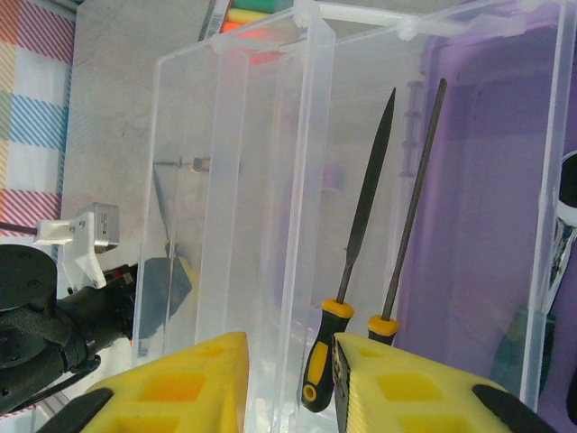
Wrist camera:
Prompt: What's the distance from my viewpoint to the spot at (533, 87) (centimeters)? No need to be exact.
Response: 20 cm

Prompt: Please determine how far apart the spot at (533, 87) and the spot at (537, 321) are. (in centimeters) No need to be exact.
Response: 13 cm

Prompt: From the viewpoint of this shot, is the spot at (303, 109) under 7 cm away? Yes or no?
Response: no

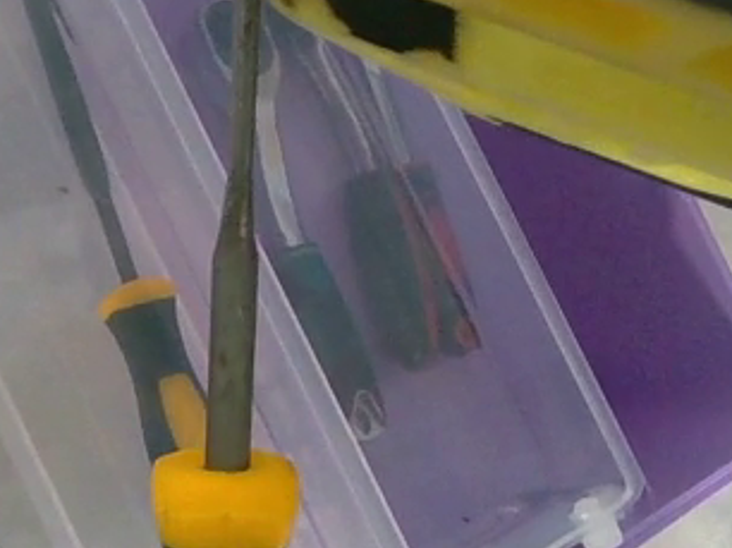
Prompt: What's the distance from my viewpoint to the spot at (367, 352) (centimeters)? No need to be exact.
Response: 32 cm

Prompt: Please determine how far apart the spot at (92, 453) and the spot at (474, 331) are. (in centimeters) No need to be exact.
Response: 14 cm

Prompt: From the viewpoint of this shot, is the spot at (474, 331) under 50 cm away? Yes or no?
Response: yes

